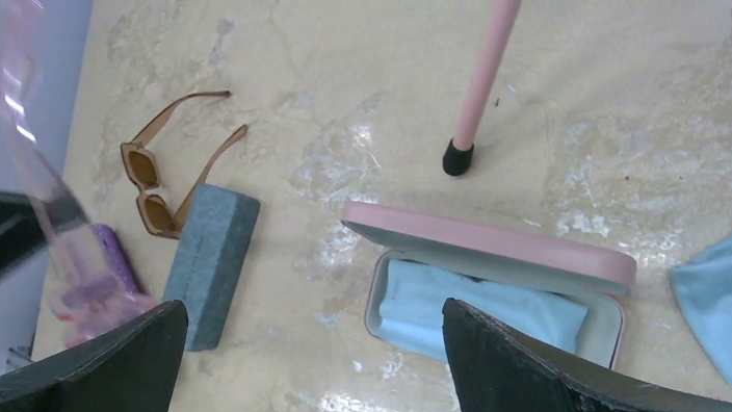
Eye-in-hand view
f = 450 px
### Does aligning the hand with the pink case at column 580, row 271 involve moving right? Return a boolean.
true

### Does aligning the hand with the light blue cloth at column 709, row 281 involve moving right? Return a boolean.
true

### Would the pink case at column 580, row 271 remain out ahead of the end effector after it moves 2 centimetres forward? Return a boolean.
true

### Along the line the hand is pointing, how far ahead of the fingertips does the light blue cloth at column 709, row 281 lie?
6.4 centimetres

